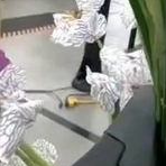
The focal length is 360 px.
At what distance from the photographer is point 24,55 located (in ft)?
11.130

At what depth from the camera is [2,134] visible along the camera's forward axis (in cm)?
13.2

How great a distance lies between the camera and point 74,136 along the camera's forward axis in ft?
7.679

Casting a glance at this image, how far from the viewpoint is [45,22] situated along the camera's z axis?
4264 millimetres

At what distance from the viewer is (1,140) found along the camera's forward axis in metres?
0.131

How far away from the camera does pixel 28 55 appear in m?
3.403

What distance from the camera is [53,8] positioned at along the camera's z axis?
483.9cm

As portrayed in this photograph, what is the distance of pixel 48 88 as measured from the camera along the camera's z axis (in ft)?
9.379
